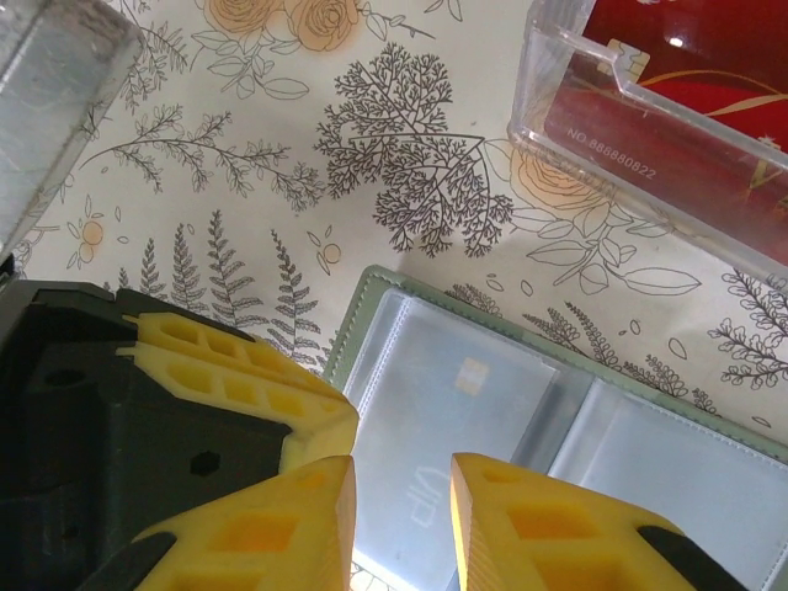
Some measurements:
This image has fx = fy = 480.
(1) The pale card at x=450, y=394 — depth (cm)? A rough figure will do. Say it as you would aloud.
Solution: sixteen centimetres
(2) In which lateral direction, left or right, does the pale card at x=450, y=394 sit relative to the gripper?
Solution: right
